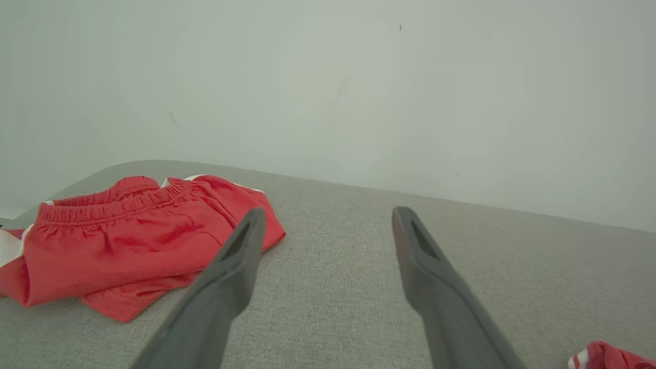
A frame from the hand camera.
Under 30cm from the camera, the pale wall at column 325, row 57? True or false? False
